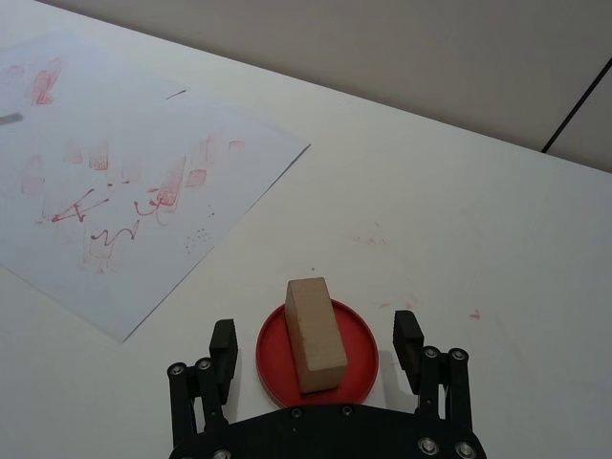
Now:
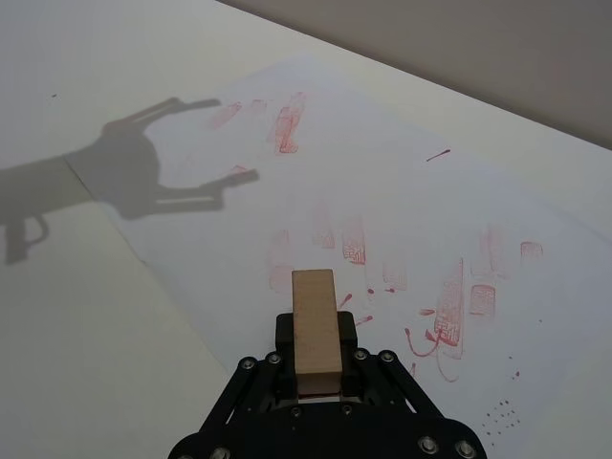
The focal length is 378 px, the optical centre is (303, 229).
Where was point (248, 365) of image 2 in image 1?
on the gripper
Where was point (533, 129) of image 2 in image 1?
[249, 72]
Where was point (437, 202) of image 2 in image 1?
[169, 123]
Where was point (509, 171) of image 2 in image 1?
[227, 99]
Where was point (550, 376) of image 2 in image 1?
[236, 212]
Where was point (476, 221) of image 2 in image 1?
[198, 132]
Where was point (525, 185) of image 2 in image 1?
[237, 106]
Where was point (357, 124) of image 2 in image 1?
[108, 78]
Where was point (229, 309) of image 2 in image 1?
out of view
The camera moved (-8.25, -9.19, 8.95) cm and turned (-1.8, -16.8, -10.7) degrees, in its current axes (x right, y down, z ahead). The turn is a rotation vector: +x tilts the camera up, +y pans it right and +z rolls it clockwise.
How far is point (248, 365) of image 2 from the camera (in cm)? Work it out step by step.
In image 1: it moves with the camera, so can't triangulate
Depth by eye: about 14.4 cm
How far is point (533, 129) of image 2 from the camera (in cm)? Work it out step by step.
In image 1: (249, 72)
Lens distortion: small
With the camera's turn undone = (249, 72) rotated by (1.8, 16.8, 10.7) degrees = (392, 59)
Disparity in x = 392 - 533 = -141 px
Pixels from centre = 392 - 303 = 89 px
Depth = (focal length * move right - pixels from centre * move ahead) / disparity = (378 * (-8.25) - 89 * 8.95) / (-141) = (-3118.5 - 796.55) / (-141) = -3915.05 / (-141) = 27.8 cm
